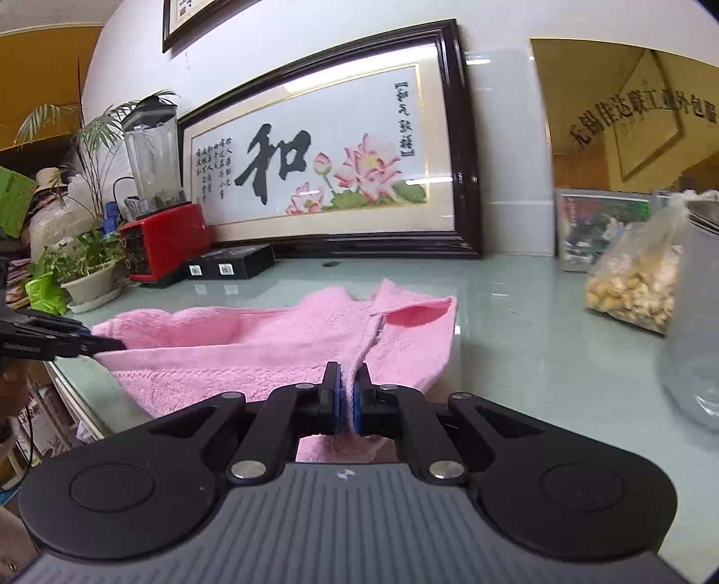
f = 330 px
1. Say the depth of the spot at pixel 471,427. [mm]
72 mm
2. how far is it the spot at pixel 362,572 to the spot at pixel 132,330
[mm]
285 mm
3. What's the camera's distance to the spot at pixel 614,404, in mm?
180 mm
4. distance from camera to the spot at pixel 609,284, in mm?
274 mm
5. How far is the spot at pixel 362,572 from where the picture was taken, in mm?
34 mm
6. Estimate the distance from the camera to the spot at pixel 132,330. [mm]
247 mm
7. depth of the spot at pixel 357,528
[mm]
42 mm
